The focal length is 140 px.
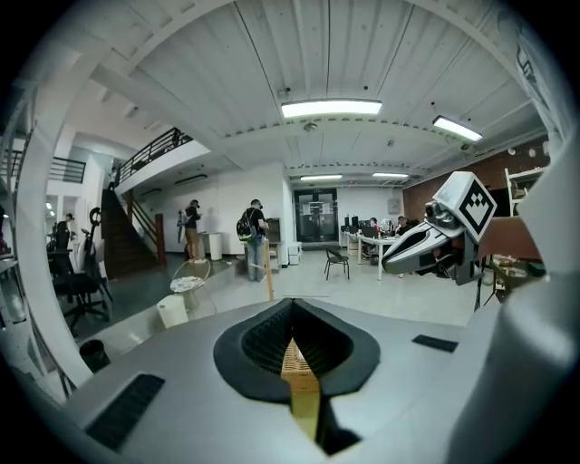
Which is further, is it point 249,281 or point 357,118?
point 249,281

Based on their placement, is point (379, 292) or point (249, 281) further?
point (249, 281)

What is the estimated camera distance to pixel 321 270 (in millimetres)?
3083

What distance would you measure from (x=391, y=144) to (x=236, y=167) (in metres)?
3.887

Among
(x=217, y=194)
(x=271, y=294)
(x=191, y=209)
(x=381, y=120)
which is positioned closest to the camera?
(x=271, y=294)

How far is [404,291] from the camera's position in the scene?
5.576ft

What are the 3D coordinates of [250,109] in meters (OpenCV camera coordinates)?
(-0.590, -1.815, 1.587)

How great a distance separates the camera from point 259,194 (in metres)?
3.401

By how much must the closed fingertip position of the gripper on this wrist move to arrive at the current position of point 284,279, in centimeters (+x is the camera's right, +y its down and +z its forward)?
(-13.5, 94.0, 259.0)

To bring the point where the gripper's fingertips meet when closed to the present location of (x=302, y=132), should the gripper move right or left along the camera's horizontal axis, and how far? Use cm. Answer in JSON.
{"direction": "right", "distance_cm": 19.5}

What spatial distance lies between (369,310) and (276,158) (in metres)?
3.669

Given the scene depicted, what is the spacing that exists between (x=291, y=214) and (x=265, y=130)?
2643mm

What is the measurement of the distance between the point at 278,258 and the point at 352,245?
2538mm

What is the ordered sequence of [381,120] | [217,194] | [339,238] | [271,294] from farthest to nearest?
[339,238], [217,194], [381,120], [271,294]

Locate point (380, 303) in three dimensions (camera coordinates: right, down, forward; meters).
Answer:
(1.241, 0.998, 1.562)

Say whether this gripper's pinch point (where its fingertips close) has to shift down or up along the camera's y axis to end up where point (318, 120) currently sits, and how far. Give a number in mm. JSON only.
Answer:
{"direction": "up", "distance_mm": 1928}

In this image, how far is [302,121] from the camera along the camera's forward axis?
1.974m

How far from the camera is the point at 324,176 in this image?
3.640m

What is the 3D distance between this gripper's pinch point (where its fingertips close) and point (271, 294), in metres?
0.501

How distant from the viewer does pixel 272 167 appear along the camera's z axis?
10.903 ft

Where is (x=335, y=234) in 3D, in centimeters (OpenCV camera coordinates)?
(166.6, 11.6, 486.7)

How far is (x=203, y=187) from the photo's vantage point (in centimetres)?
356.6

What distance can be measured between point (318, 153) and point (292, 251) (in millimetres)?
2640

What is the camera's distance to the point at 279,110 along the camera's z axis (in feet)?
5.485

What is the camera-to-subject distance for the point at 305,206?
491.6 centimetres

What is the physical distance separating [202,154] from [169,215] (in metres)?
2.983
